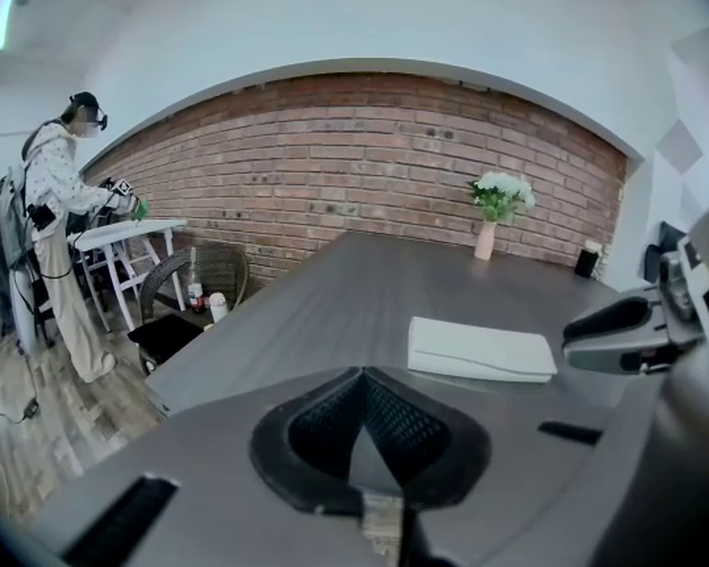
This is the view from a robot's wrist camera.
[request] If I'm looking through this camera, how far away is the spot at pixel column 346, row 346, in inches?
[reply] 8.7
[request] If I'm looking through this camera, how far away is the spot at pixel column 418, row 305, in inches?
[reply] 12.3
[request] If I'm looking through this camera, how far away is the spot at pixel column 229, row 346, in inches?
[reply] 7.7
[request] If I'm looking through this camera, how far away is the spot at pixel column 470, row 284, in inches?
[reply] 15.7
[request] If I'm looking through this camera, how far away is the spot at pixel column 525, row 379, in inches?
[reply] 6.3
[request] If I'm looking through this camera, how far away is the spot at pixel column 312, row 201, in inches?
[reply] 32.1
